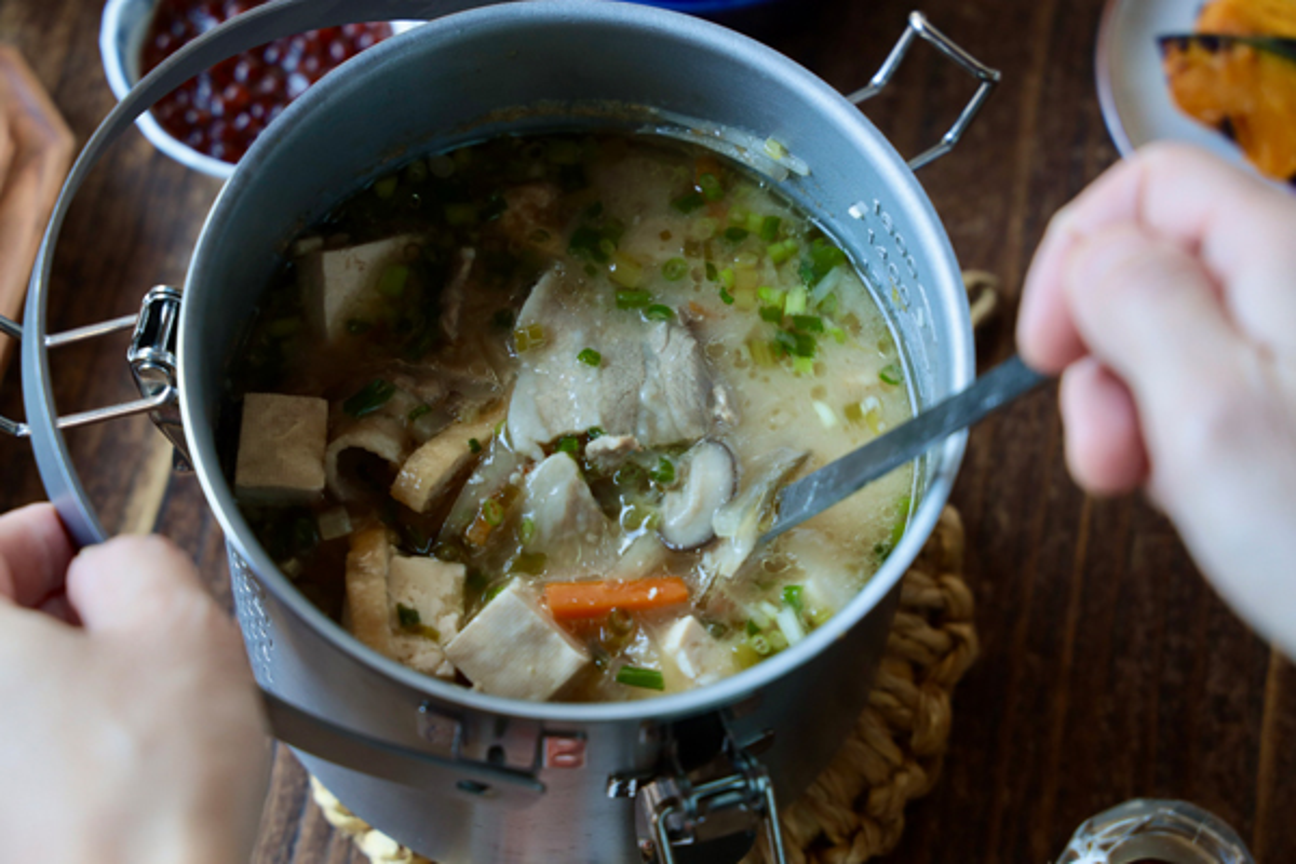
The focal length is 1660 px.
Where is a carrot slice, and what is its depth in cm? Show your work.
Position in the image: (612, 597)
Edge pixels: (545, 599), (687, 590)
Span in the image = sqrt((687 - 545)^2 + (599 - 590)^2) = 142 px
Physical span ≈ 3.4 cm
Distance = focal length * physical span / span in the image = 1660 * 3.4 / 142 = 39.7 cm
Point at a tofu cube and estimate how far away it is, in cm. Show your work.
Position in the image: (517, 649)
Edge pixels: (454, 638), (586, 666)
Span in the image = sqrt((586 - 454)^2 + (666 - 638)^2) = 135 px
Physical span ≈ 3.0 cm
Distance = focal length * physical span / span in the image = 1660 * 3.0 / 135 = 36.9 cm
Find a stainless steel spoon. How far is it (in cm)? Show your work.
Position in the image: (901, 446)
Edge pixels: (759, 541), (1033, 370)
Span in the image = sqrt((1033 - 759)^2 + (541 - 370)^2) = 323 px
Physical span ≈ 6.6 cm
Distance = focal length * physical span / span in the image = 1660 * 6.6 / 323 = 33.9 cm
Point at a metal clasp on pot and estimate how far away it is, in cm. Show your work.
Position in the image: (953, 55)
Edge pixels: (906, 29), (962, 135)
Span in the image = sqrt((962 - 906)^2 + (135 - 29)^2) = 120 px
Physical span ≈ 2.9 cm
Distance = focal length * physical span / span in the image = 1660 * 2.9 / 120 = 40.1 cm
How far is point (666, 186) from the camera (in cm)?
44.4
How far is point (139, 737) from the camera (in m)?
0.305
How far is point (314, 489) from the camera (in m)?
0.388
